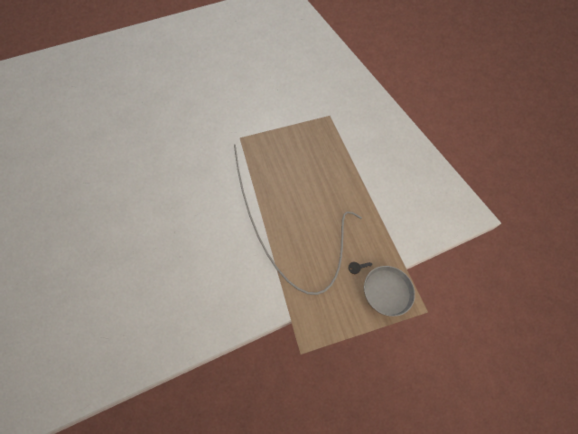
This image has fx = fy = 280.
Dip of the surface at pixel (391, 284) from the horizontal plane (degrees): 0°
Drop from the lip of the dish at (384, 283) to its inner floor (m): 0.013m
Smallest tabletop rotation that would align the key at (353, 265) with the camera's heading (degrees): 89°
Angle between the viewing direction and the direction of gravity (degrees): 27°
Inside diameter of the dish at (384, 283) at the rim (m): 0.074m
